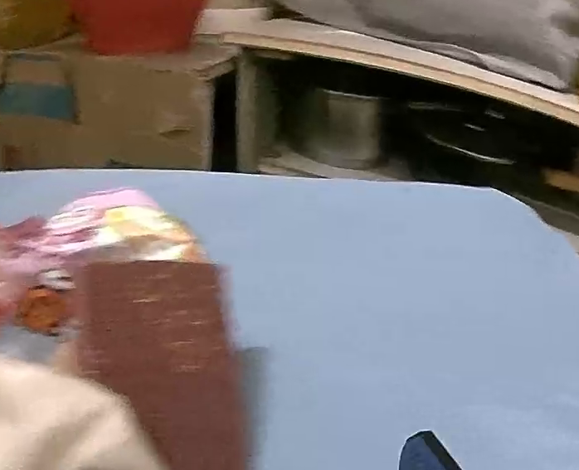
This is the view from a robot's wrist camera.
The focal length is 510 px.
Where in the image can you see the dark red flat card?
Answer:
(x=165, y=364)
Locate a pink crinkled foil wrapper and estimate the distance from the camera (m).
Answer:
(x=92, y=236), 0.236 m
Distance of the point at (x=238, y=288) from the lens? (Unit: m) Leave out the unit.
Answer:
0.273
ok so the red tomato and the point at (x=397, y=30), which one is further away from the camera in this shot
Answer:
Not in frame.
